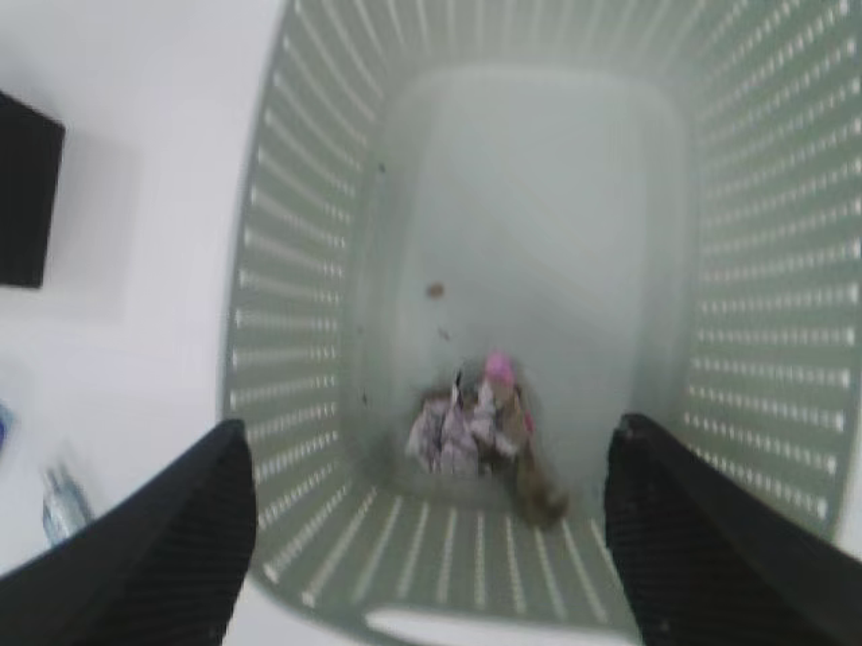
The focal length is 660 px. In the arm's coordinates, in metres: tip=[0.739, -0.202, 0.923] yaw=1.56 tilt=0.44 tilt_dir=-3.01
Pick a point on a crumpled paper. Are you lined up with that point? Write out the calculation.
Crumpled paper: at (472, 425)
Spot straight below the gripper: (444, 369)
Offset right in the picture ≈ 0.010 m
Offset up in the picture ≈ -0.019 m
Picture right, in the arm's axes = (cos(yaw), sin(yaw)) = (cos(1.56), sin(1.56)) = (0.011, 1.000)
Picture up, in the arm's axes = (-sin(yaw), cos(yaw)) = (-1.000, 0.011)
Move = offset right × picture right + offset up × picture up = 0.010 × (0.011, 1.000) + (-0.019) × (-1.000, 0.011) = (0.019, 0.010) m
Target = tip + move = (0.739, -0.202) + (0.019, 0.010) = (0.758, -0.192) m
Length of the move = √(0.019² + 0.010²) = 0.021 m
Lined up (within 0.02 m)? 0.021 ≥ 0.02, so no
